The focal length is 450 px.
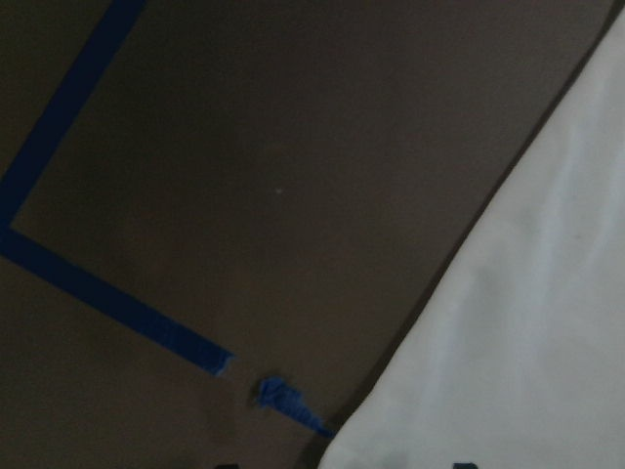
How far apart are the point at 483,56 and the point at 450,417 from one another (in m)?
0.142

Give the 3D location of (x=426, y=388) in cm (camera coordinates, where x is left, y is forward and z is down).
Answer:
(-4.4, 17.7, 5.9)

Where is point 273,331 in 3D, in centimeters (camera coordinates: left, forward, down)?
(1.5, 17.3, 3.6)

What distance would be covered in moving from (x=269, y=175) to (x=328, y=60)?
0.049 metres

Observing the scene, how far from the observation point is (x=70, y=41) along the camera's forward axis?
0.162 meters

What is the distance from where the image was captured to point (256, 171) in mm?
170

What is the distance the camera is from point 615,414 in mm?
184

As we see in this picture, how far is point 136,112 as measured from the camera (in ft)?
0.543

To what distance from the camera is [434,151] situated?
17.5 cm

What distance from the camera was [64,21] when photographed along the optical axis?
0.531ft

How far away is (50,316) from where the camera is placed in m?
0.166

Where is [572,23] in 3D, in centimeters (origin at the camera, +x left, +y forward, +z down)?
(-10.2, 17.8, -8.4)

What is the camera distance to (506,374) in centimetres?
18.0

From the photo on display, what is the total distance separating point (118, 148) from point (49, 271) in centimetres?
5.2

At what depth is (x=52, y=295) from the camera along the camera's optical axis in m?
0.166

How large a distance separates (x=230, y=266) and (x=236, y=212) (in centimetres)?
2.0

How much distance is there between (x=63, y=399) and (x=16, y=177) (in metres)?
0.083

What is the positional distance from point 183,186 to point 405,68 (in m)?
0.095
